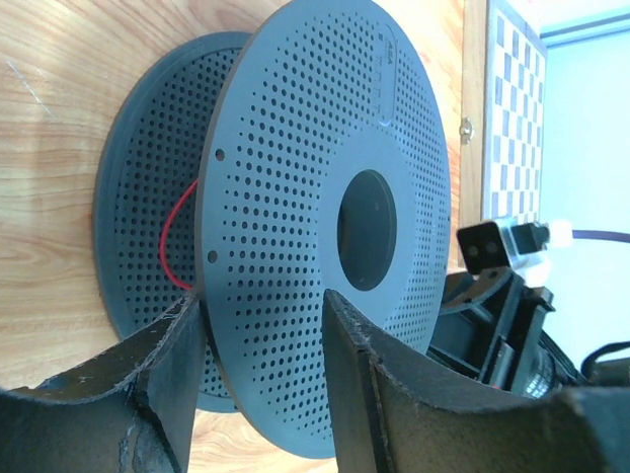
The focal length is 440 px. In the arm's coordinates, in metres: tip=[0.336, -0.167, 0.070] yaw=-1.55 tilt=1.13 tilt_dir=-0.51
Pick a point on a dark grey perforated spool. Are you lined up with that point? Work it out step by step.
Dark grey perforated spool: pixel (328, 115)
Going straight down, the gripper lands at: (264, 298)
Error right in the picture: about 0.032 m
Error up in the picture: about 0.069 m
Picture right, in the arm's axes = (cos(yaw), sin(yaw)) = (cos(-1.55), sin(-1.55)) = (0.021, -1.000)
Picture up, in the arm's axes = (-sin(yaw), cos(yaw)) = (1.000, 0.021)
Move = error right * picture right + error up * picture up = 0.032 * (0.021, -1.000) + 0.069 * (1.000, 0.021) = (0.070, -0.031) m
New position = tip + move = (0.336, -0.167) + (0.070, -0.031) = (0.406, -0.198) m
Distance to move = sqrt(0.070^2 + (-0.031)^2) = 0.077 m
Lined up (within 0.02 m)? 0.077 >= 0.02, so no
